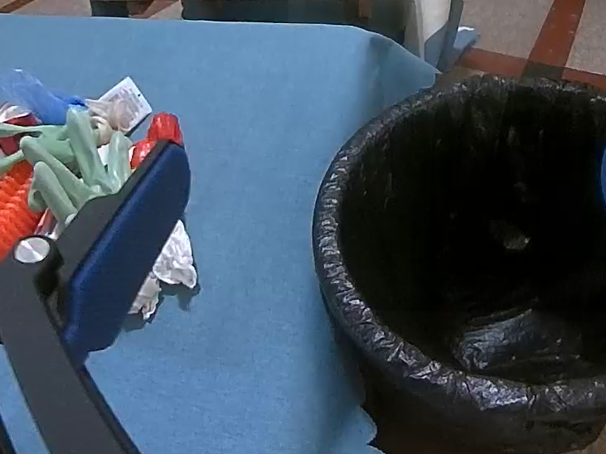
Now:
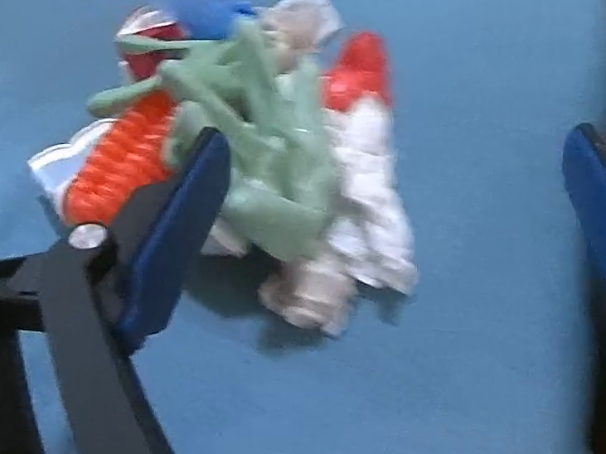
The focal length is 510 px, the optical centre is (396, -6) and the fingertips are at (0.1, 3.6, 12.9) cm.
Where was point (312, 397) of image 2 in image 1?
[138, 360]
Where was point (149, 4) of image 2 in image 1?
[10, 101]
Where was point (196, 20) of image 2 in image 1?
[43, 112]
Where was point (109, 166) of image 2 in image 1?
out of view
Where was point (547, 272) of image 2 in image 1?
[294, 273]
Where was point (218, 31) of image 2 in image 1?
[59, 119]
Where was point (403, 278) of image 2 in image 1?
[188, 277]
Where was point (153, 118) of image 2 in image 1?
[20, 179]
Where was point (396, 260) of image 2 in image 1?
[183, 265]
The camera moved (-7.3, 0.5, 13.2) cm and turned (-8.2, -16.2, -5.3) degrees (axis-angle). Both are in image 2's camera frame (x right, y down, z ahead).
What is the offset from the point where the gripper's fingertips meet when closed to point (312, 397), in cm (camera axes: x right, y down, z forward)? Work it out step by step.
Match in image 1: (138, 360)
Lens distortion: too large to triangulate
Depth: about 17.8 cm
Right of the camera: about -3.9 cm
Down from the camera: about 18.6 cm
Offset = (right, down, depth) - fingertips = (-3.9, 18.6, 17.8) - (0.1, 3.6, 12.9) = (-4.0, 15.0, 4.9) cm
Would closing now pinch that exact spot? no
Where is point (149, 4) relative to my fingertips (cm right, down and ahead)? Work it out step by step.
Match in image 1: (10, 101)
Lens distortion: too large to triangulate
Depth: about 32.5 cm
Right of the camera: about -17.2 cm
Down from the camera: about 0.7 cm
Offset = (right, down, depth) - fingertips = (-17.2, 0.7, 32.5) - (0.1, 3.6, 12.9) = (-17.3, -2.9, 19.6) cm
Would closing now pinch that exact spot? no
